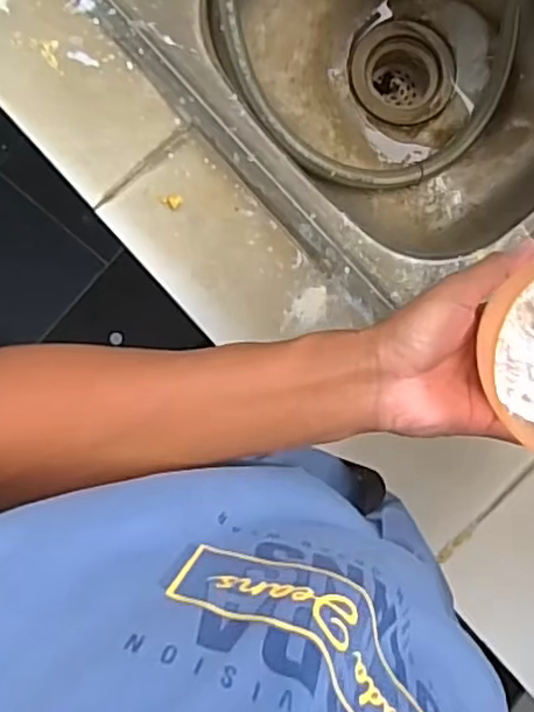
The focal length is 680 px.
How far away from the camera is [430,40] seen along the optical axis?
2.109ft

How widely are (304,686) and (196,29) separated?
0.497 meters

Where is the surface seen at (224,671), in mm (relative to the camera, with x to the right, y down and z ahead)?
(-11, 94, 233)

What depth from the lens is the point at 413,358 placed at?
1.195 ft

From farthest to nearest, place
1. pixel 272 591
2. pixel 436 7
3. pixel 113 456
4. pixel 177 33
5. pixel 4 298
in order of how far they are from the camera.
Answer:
pixel 4 298 > pixel 436 7 > pixel 177 33 > pixel 113 456 > pixel 272 591

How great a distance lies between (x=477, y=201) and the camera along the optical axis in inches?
25.61

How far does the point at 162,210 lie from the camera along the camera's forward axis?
55.9 cm

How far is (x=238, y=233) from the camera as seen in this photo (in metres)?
0.559

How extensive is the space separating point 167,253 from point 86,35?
0.193 m

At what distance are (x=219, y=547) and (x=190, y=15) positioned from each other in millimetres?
435

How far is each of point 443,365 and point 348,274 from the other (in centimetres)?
18.1

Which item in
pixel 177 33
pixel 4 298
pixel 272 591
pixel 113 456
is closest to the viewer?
pixel 272 591

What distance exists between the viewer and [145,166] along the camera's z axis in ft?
1.833

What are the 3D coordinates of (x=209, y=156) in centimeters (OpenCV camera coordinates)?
(-4.8, -16.6, 55.1)

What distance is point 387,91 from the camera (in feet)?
2.341

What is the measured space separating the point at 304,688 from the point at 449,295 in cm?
20.3

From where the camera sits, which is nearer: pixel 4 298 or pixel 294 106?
pixel 294 106

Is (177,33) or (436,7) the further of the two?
(436,7)

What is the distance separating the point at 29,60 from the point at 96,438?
0.357 m

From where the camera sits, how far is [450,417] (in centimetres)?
38.7

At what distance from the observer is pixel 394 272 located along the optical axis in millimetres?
564

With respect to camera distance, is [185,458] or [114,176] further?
[114,176]

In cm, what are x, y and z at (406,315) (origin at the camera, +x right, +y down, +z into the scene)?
(7.6, -2.3, 36.4)
